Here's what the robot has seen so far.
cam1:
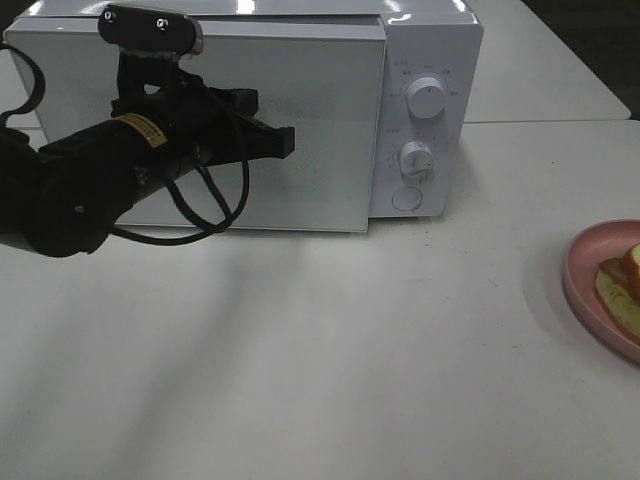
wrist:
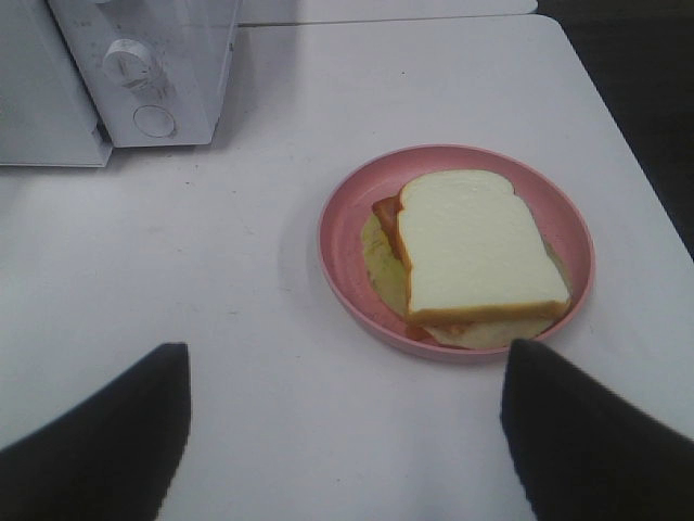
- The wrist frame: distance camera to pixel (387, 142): 0.542 metres
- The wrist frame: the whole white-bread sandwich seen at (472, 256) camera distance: 0.385 metres
